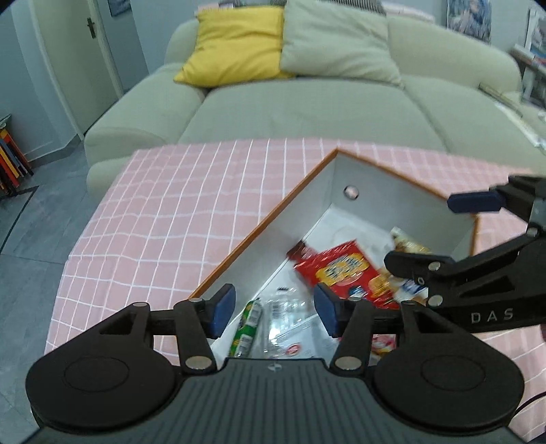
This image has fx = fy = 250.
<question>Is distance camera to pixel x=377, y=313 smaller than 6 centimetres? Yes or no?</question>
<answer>No.</answer>
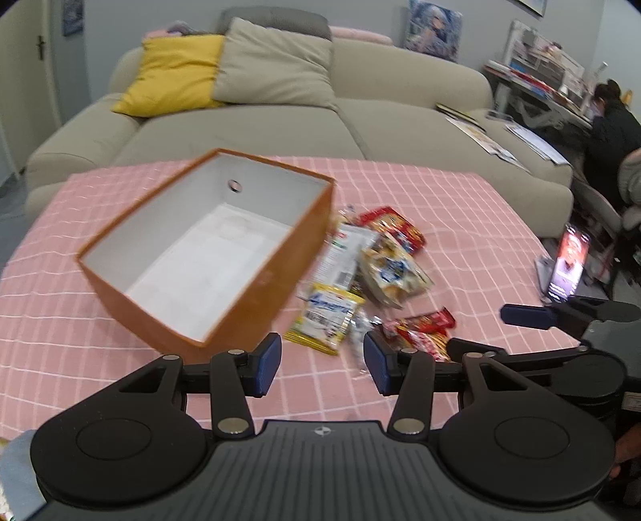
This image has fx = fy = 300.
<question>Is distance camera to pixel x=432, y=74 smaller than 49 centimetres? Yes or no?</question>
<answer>No.</answer>
